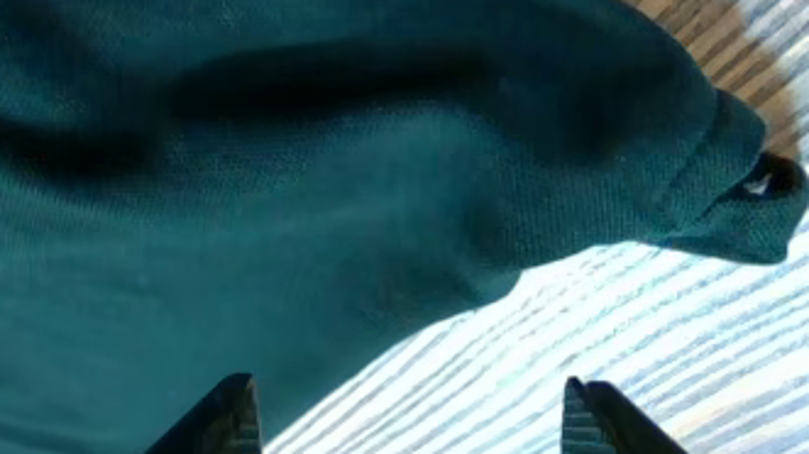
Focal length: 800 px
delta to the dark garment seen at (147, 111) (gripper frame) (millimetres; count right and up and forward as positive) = [-47, +18, +48]
